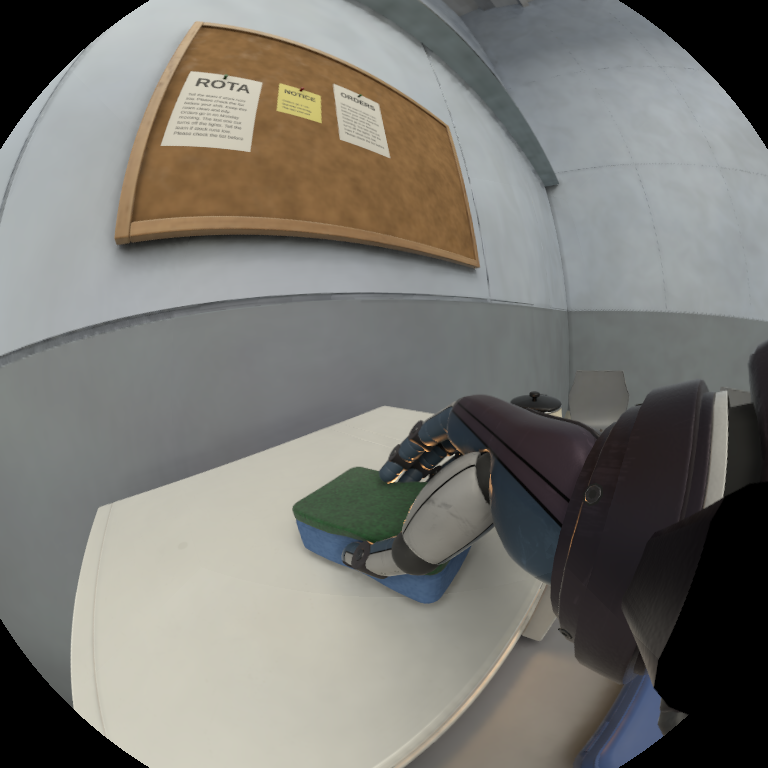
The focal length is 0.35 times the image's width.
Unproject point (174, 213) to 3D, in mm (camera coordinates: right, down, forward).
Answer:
(-274, -223, 229)

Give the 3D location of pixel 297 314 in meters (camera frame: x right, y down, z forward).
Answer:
(-0.135, -0.109, 0.400)

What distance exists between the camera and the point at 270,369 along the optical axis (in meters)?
0.376

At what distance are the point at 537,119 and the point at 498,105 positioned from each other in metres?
1.960

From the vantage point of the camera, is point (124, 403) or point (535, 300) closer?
point (124, 403)

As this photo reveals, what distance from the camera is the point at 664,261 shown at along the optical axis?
151.5 cm

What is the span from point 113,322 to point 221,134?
0.322 metres

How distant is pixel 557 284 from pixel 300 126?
99.41 inches

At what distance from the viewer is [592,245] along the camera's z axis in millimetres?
2092

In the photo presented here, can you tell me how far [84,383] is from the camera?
184 millimetres

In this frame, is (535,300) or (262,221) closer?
(262,221)

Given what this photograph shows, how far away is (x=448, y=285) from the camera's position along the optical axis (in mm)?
690

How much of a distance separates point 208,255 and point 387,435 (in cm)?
34.5

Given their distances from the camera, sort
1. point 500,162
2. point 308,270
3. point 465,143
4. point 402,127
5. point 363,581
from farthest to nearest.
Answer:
point 500,162
point 465,143
point 402,127
point 308,270
point 363,581

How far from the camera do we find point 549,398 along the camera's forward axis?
0.517 meters

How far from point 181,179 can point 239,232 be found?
12.9 cm

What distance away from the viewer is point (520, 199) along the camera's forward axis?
1294 millimetres

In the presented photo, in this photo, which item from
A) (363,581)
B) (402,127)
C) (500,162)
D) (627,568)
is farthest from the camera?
(500,162)

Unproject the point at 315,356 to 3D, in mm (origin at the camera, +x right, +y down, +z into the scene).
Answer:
(-111, -45, 430)

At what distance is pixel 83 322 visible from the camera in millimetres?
175

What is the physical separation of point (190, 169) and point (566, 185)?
3600 mm

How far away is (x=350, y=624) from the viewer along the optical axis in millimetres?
93

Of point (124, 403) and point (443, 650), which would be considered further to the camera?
point (124, 403)
